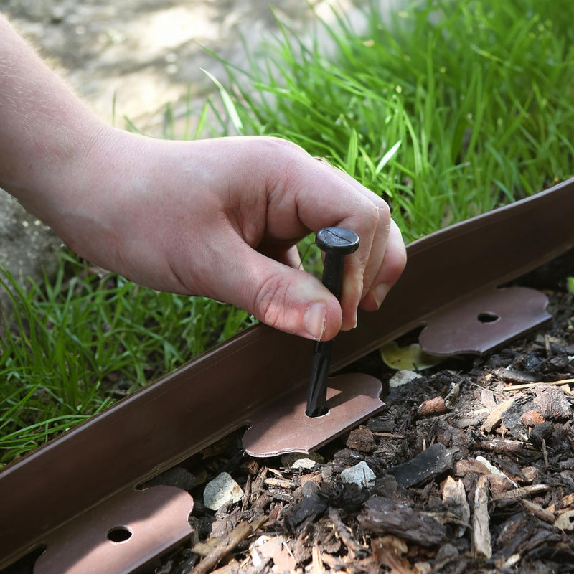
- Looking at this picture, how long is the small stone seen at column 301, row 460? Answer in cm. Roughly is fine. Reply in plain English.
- 2 centimeters, roughly.
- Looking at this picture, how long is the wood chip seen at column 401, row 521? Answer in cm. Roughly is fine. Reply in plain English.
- 4 centimeters, roughly.
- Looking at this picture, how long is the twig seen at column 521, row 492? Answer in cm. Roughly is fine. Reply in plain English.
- 3 centimeters, roughly.
